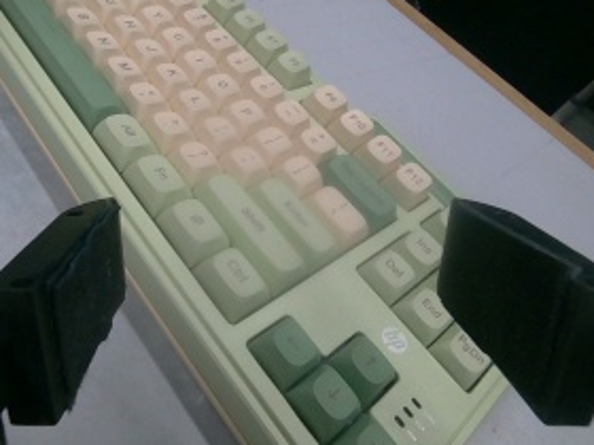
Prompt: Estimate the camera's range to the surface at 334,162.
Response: About 8.0 in.

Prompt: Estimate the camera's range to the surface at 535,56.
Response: About 62.8 in.

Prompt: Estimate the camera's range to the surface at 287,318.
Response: About 6.1 in.

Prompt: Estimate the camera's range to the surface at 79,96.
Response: About 6.8 in.

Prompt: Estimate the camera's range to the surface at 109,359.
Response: About 5.7 in.

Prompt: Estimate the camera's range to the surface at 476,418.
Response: About 6.5 in.

